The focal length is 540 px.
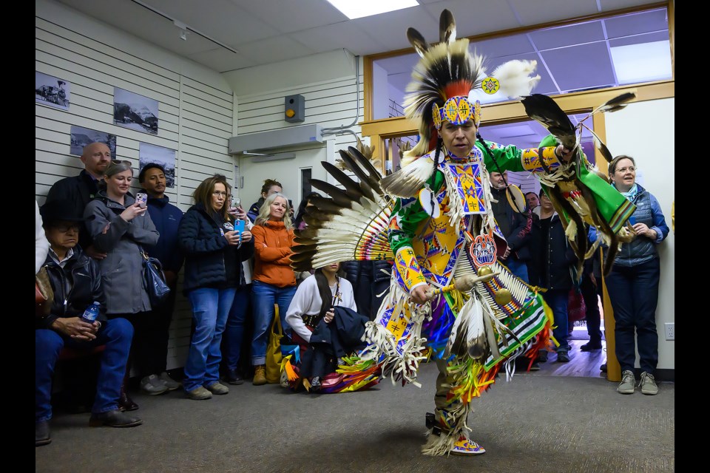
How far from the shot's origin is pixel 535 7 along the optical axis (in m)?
4.26

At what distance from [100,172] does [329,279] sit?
1.76m

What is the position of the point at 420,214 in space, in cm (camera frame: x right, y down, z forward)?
(26, -9, 219)

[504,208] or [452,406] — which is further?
[504,208]

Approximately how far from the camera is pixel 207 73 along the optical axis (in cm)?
530

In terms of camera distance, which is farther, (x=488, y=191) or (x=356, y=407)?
(x=356, y=407)

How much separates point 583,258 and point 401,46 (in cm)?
336

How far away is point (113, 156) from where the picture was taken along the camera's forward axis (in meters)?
4.29

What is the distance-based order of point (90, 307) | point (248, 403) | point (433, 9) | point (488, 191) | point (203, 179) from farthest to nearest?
point (203, 179)
point (433, 9)
point (248, 403)
point (90, 307)
point (488, 191)

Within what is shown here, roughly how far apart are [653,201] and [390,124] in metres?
2.22

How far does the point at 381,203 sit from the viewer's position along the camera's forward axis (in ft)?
8.19

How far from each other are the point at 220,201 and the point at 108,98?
1.29 meters

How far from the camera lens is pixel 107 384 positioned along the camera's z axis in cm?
298

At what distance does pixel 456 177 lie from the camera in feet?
7.06

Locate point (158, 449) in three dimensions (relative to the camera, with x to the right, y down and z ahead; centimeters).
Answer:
(-92, 100, 255)

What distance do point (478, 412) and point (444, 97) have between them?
1843mm

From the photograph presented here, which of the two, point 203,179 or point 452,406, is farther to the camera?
point 203,179

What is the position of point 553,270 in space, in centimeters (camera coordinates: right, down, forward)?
(174, 29, 475)

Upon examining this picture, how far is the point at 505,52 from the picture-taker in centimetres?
498

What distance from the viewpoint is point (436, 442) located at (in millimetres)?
2350

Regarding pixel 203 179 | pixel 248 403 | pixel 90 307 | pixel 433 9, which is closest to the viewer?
pixel 90 307

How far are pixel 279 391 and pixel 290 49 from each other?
3.04 meters

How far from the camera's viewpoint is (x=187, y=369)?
373cm
